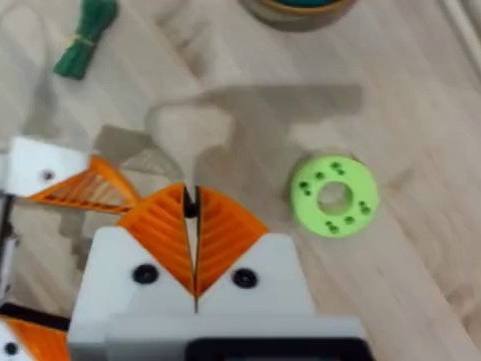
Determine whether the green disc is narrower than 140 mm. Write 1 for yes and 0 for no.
1
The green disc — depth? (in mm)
390 mm from the camera.
